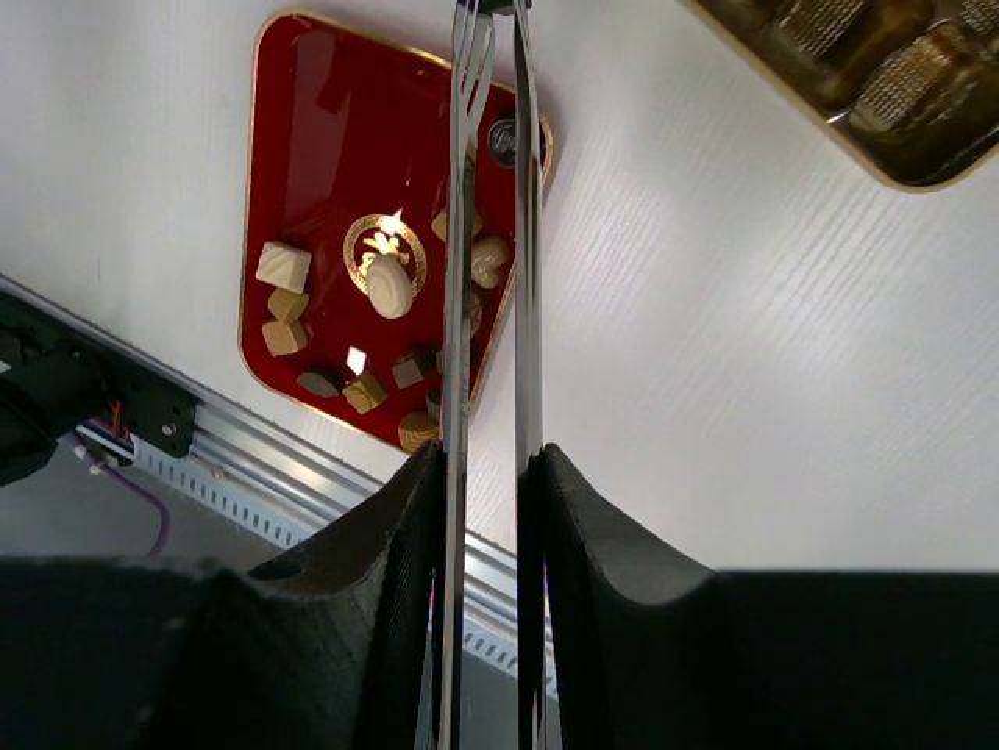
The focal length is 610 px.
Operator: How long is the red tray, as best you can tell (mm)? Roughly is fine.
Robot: roughly 233 millimetres
